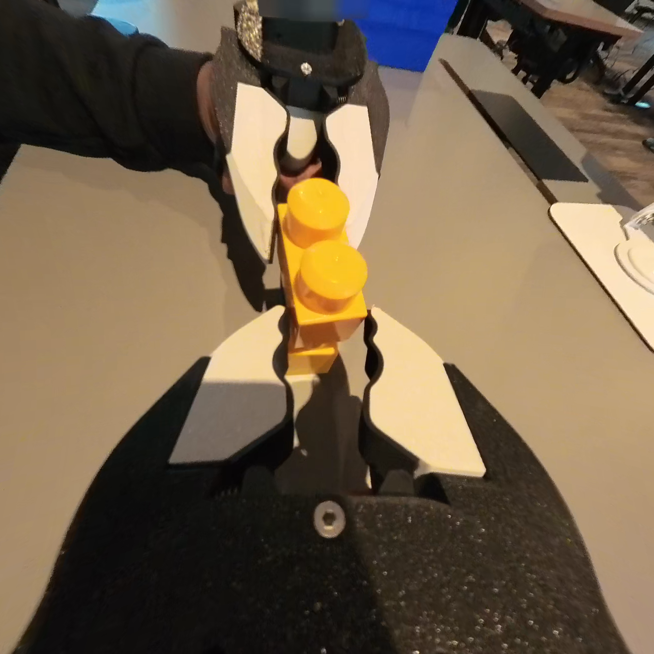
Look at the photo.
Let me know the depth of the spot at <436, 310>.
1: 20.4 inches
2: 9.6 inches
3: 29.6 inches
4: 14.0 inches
2
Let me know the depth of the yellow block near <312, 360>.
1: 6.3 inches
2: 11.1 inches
1
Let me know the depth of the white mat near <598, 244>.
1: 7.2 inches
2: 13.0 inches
2
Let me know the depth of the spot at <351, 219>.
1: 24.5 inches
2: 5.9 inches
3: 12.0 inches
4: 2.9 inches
2
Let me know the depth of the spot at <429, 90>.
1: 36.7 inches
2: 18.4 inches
2
